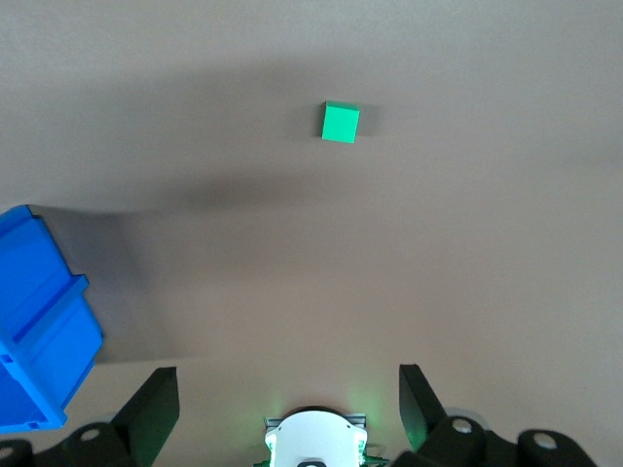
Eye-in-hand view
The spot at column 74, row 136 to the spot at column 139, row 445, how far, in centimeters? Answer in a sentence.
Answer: In the real scene, the spot at column 74, row 136 and the spot at column 139, row 445 are separated by 44.0 cm, point to point.
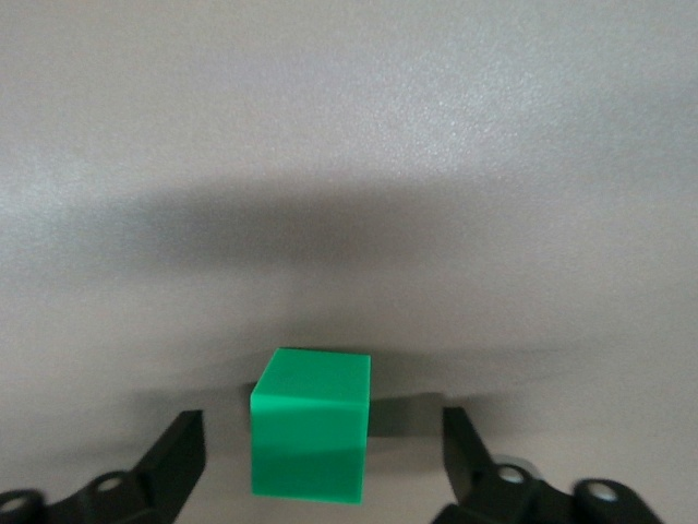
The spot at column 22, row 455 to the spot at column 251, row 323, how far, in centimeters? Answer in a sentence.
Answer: In the real scene, the spot at column 22, row 455 and the spot at column 251, row 323 are separated by 11.4 cm, point to point.
